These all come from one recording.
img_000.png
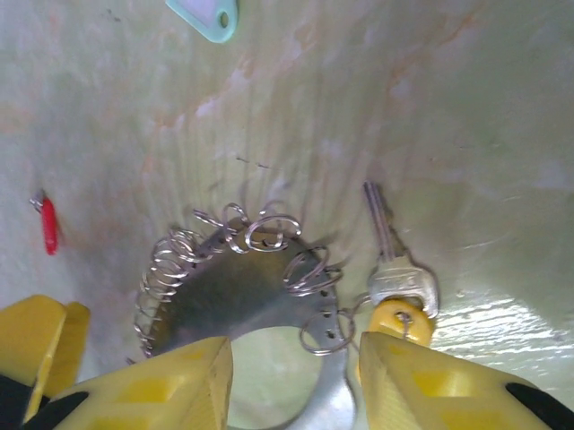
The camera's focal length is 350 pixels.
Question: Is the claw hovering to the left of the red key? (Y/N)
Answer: N

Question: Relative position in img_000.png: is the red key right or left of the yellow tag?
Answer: left

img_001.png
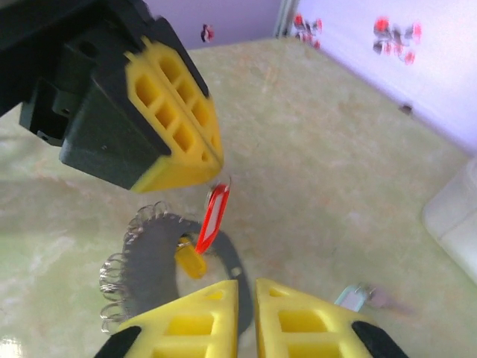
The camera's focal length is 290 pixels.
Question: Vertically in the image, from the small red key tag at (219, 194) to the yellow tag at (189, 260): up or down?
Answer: down

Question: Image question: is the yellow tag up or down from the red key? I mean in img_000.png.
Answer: down

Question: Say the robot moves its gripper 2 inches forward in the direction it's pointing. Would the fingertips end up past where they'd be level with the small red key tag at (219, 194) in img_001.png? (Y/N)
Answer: N

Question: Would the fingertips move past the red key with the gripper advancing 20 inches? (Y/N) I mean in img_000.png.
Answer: Y

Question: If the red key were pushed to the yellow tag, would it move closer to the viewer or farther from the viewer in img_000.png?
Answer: closer

